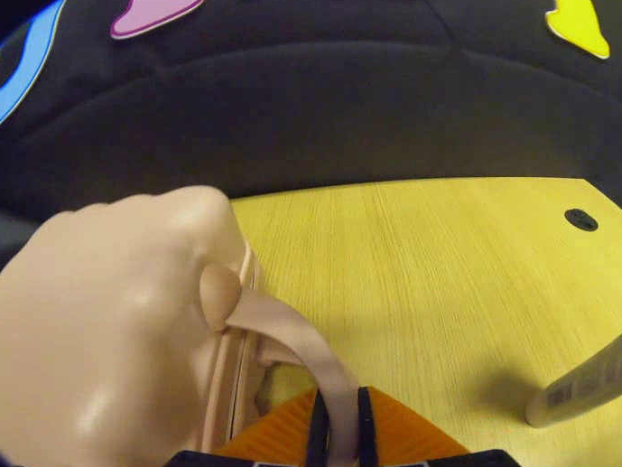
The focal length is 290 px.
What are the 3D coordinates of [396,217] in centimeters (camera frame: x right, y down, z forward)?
(10.2, -2.3, 33.3)

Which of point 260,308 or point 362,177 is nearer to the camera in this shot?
point 260,308

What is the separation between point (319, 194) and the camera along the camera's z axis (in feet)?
1.299

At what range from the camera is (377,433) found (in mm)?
81

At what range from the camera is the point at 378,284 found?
0.822 feet

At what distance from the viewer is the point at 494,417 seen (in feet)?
0.416

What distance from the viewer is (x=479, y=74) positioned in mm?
247

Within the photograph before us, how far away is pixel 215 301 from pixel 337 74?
282 mm

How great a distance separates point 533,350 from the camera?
161 millimetres

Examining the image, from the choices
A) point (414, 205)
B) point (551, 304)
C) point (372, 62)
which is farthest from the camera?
point (414, 205)

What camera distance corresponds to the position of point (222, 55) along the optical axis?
0.248 m

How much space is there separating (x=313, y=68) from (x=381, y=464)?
13.88 inches

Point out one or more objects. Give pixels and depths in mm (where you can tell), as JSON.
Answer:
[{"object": "small beige hard-shell suitcase", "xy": [108, 354]}, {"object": "wooden table", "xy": [433, 271], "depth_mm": 252}]

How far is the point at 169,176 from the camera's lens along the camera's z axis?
37.3 cm

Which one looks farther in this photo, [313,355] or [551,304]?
[551,304]

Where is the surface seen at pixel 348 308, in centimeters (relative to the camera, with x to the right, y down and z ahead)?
(3.1, 7.1, 23.3)

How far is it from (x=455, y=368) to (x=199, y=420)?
0.568 feet

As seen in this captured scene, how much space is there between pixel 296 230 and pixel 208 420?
0.256m
